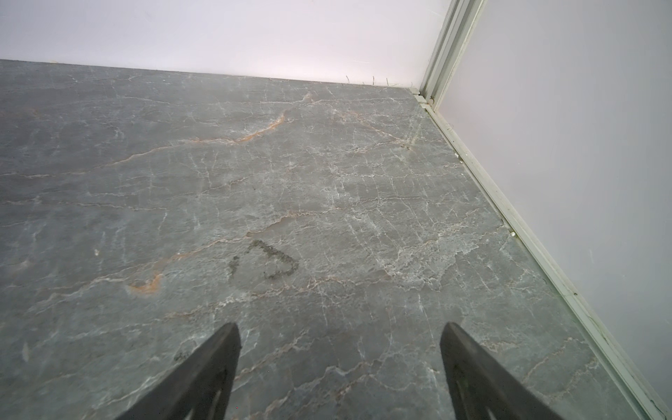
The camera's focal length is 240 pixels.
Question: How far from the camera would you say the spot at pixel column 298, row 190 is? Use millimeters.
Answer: about 229 mm

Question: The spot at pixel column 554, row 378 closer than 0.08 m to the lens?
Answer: nope

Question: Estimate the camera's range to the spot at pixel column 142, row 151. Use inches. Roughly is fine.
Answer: about 9 in

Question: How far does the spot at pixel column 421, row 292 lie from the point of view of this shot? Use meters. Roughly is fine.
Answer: about 0.18 m

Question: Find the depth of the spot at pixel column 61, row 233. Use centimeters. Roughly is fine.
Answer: about 17 cm

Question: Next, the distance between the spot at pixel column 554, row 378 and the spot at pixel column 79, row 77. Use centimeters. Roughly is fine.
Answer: about 55 cm

